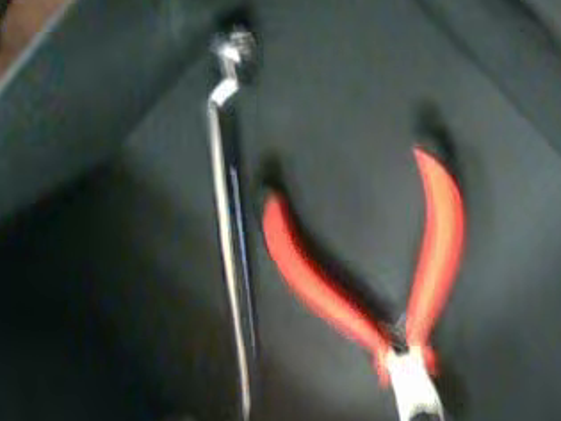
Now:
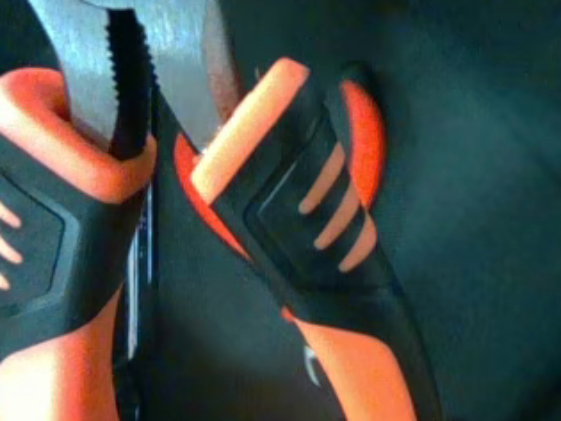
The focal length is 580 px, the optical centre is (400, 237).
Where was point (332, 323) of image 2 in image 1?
moved
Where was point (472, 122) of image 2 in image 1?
[547, 172]
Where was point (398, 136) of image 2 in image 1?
[473, 191]
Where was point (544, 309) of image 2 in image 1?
out of view
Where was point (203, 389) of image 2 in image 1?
out of view
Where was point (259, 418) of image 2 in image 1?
out of view
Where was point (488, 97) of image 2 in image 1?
out of view
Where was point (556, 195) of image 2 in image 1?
out of view
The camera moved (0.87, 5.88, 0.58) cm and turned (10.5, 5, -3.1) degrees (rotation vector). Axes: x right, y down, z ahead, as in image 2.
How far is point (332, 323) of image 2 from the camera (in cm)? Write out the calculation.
Same point in image 1: it moved, so can't triangulate
Depth by eye ≈ 7.2 cm
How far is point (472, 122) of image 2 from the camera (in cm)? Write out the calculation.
Same point in image 1: (547, 172)
Lens distortion: small
Corrected for the turn = (547, 172) rotated by (-10.5, -5, 3.1) degrees = (494, 285)
Disparity in y = 285 − 122 = 163 px
Pixels from centre = 285 − 237 = 48 px
Depth = (focal length × move down − pixels from centre × move ahead) / disparity = (580 × 5.88 − 48 × 0.58) / 163 = (3410.4 − 27.84) / 163 = 3382.56 / 163 = 20.8 cm
